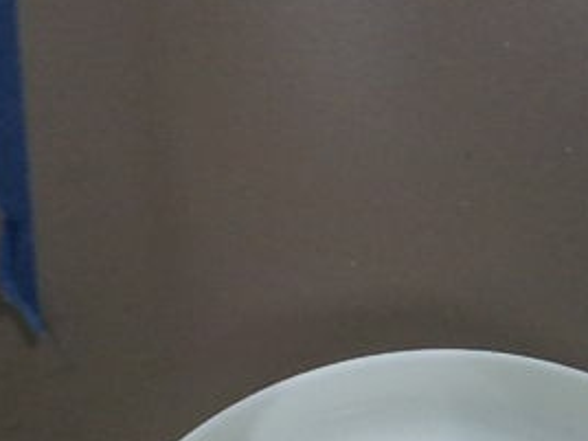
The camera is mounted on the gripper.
please estimate depth for point (308, 308)
about 268 mm
Quick one: depth of point (115, 299)?
about 268 mm
So how far away from us is point (42, 312) in this picture?
about 266 mm
I'd like the distance from the camera to point (242, 202).
about 274 mm
If I drew a straight line from point (308, 308) to point (42, 312), how long would it be?
about 70 mm
